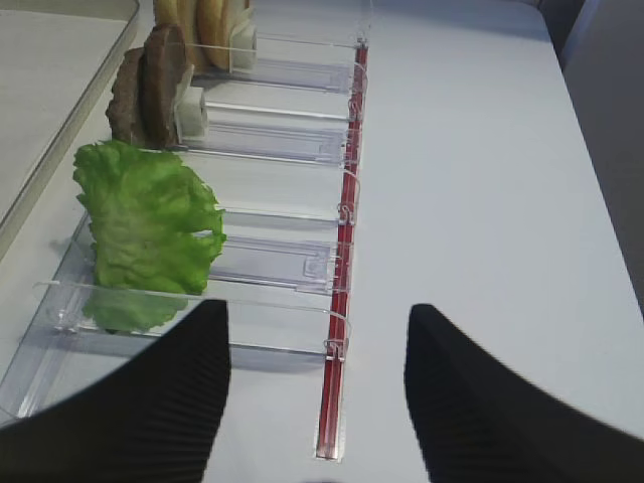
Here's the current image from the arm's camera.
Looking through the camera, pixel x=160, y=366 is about 8.4 centimeters away.
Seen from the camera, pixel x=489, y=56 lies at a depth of 50.4 centimeters.
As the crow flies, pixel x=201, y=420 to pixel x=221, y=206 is 28.2 centimeters.
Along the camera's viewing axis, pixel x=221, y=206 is 37.0 centimeters out.
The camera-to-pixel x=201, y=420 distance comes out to 9.8 centimeters.
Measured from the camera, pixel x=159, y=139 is 35.5 centimeters away.
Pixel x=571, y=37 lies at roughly 53.4 centimeters from the camera.
